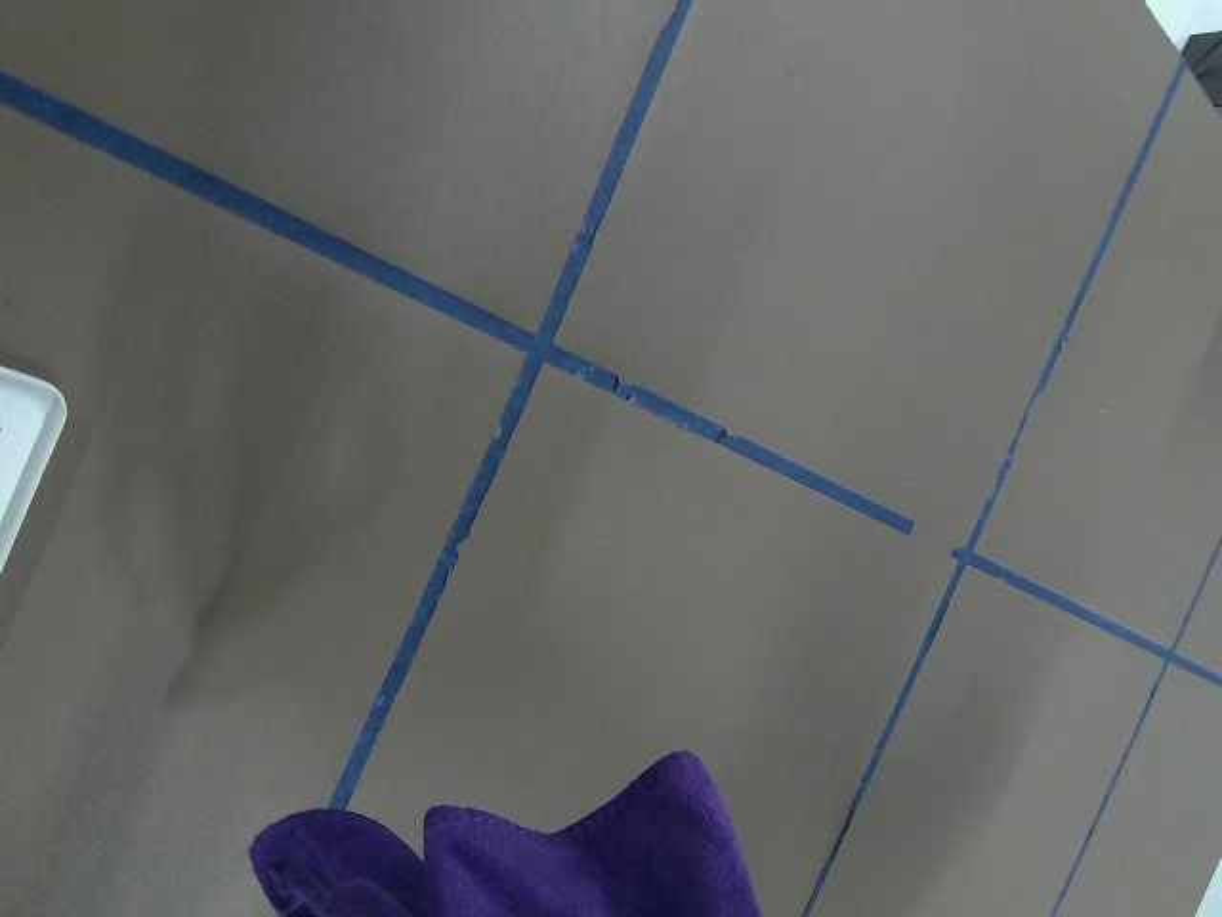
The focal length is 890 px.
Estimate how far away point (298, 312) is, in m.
0.364
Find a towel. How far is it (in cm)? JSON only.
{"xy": [652, 854], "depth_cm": 25.9}
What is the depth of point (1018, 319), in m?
0.629
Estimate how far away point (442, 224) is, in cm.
38.7
